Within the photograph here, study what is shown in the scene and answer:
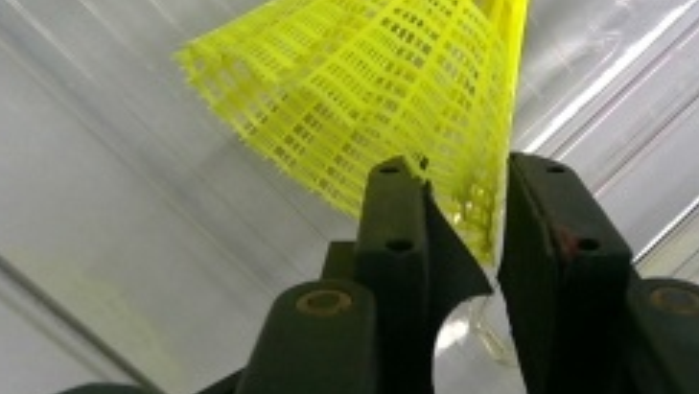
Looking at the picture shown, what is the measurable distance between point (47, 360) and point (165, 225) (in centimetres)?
4.3

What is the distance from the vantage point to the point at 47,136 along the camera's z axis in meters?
0.15

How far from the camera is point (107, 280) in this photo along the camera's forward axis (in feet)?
0.50

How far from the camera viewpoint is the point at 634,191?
0.528 ft

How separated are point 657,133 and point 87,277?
0.15 m

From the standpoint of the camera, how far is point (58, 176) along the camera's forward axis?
0.15 m

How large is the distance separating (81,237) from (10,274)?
1.8cm

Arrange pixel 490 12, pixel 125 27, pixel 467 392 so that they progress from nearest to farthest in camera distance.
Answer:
pixel 490 12, pixel 125 27, pixel 467 392

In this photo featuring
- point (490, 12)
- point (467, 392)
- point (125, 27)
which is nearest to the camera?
point (490, 12)

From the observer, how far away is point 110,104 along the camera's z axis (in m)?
0.15

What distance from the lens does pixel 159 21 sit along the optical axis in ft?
0.47

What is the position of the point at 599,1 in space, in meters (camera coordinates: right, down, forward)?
(0.062, -0.048, 0.151)

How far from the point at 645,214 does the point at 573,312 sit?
0.330 feet

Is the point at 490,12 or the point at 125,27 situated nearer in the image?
the point at 490,12

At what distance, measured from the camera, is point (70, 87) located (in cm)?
14.5

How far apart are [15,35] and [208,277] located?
0.06 m

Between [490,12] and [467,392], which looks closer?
[490,12]

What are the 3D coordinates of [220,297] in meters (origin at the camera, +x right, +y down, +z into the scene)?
(-0.031, 0.025, 0.155)

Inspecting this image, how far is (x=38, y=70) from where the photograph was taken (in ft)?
0.47

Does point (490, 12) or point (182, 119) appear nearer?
point (490, 12)

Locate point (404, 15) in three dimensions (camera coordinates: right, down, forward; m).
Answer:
(0.010, -0.031, 0.111)

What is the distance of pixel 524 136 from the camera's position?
0.16m
